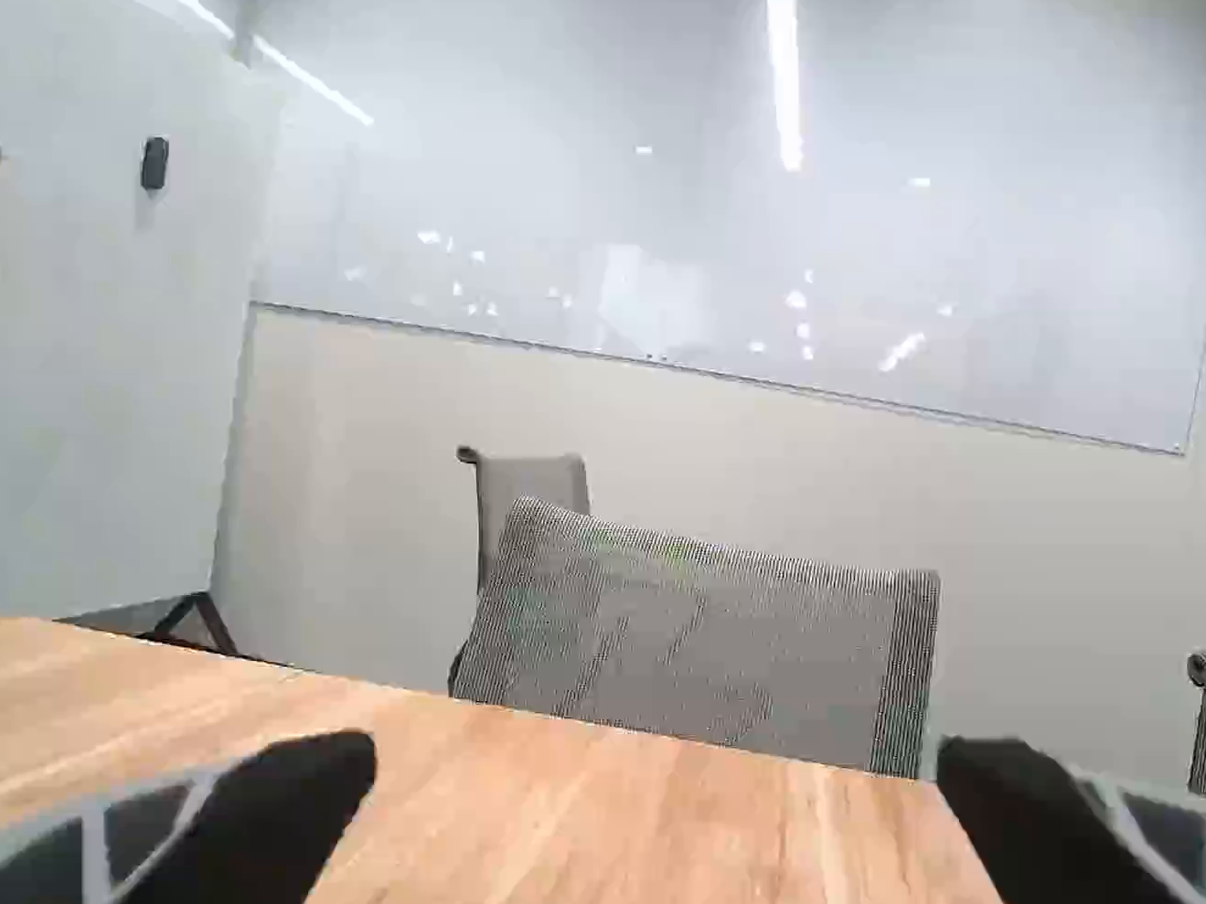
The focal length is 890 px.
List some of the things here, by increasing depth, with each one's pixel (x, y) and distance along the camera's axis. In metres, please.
- gray mesh chair: [585, 618], 0.912 m
- gray mesh chair: [560, 481], 1.919 m

